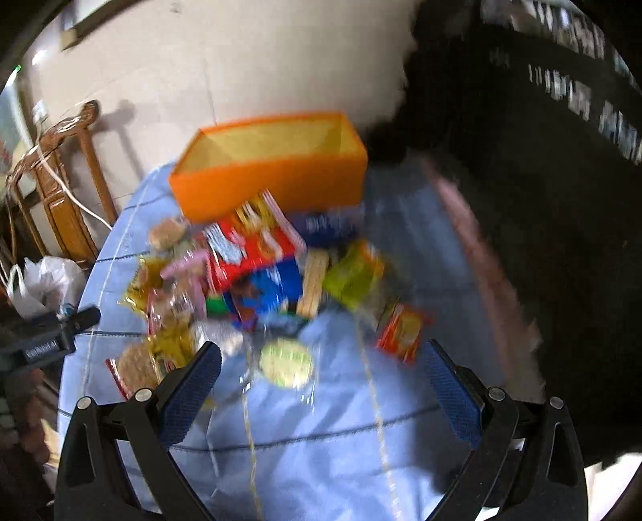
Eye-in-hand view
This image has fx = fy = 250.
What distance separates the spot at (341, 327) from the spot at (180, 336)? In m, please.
0.213

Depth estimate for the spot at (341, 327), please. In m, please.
0.323

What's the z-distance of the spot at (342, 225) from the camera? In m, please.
0.362

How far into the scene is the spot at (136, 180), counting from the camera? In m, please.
0.591

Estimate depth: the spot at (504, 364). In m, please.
0.276

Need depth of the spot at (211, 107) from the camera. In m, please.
0.468

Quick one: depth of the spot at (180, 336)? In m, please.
0.270

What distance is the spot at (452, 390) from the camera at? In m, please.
0.076

